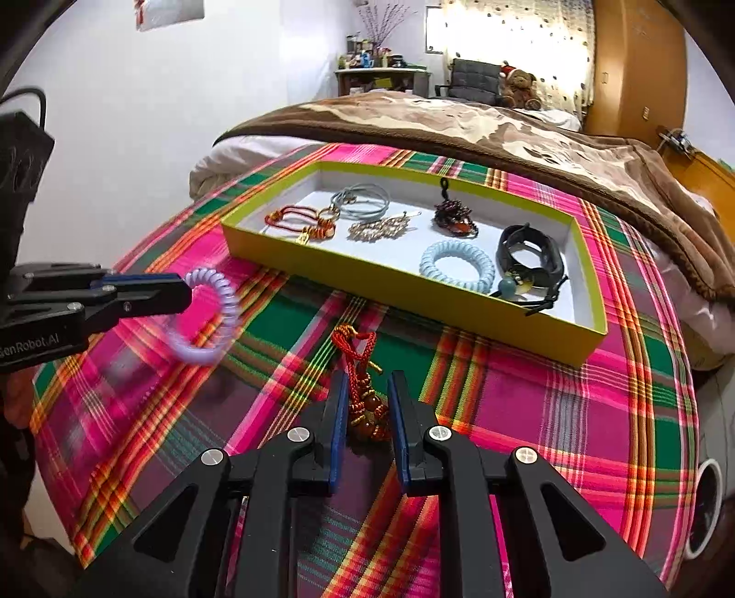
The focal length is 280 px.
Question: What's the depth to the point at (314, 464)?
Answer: ~2.8 inches.

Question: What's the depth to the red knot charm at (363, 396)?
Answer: ~5.0 inches.

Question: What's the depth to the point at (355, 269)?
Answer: ~6.3 inches.

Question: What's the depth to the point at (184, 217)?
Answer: ~10.9 inches.

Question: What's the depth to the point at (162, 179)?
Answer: ~39.9 inches.

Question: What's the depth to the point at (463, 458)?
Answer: ~2.6 inches.

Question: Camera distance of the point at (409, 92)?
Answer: ~69.8 inches.

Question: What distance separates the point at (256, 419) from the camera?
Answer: ~5.0 inches.

